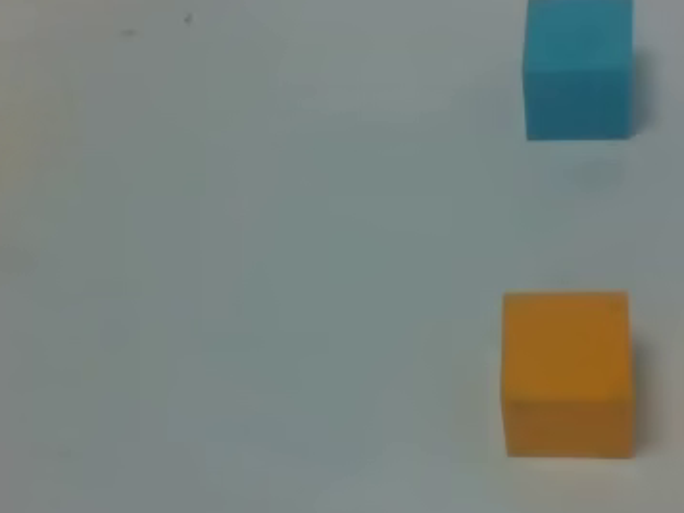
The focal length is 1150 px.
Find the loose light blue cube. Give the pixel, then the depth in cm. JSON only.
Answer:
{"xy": [579, 64], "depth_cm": 43.8}

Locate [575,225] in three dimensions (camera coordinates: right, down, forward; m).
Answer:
(0.089, -0.012, 0.442)

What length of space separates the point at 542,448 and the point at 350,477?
0.065 m

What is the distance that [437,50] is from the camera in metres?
0.515

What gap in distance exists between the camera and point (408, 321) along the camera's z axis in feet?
1.398

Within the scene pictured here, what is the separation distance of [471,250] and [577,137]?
68mm

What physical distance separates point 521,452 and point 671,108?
170 millimetres

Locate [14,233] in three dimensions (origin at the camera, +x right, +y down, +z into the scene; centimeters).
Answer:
(-13.7, -1.0, 48.6)

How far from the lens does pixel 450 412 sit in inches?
15.73

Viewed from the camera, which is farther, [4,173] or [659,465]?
[4,173]

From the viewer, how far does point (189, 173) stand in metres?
0.491

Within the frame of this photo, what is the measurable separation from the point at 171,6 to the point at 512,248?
22.5 centimetres

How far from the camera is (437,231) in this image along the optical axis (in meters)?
0.451

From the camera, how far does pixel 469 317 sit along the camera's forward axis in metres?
0.423

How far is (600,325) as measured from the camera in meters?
0.368

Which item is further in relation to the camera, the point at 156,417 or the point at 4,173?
the point at 4,173

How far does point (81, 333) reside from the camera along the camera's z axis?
0.446 metres
